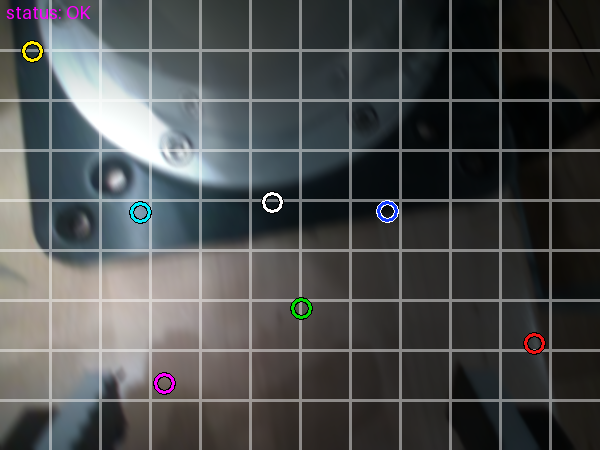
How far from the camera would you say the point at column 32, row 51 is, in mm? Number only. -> 176
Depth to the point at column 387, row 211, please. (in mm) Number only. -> 173
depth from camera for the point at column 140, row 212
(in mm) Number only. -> 172
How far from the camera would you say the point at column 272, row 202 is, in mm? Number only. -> 173
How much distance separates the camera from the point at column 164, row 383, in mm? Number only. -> 171
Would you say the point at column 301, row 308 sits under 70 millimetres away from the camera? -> no
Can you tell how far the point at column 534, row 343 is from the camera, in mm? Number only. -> 174
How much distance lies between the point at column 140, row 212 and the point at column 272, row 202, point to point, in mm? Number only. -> 40
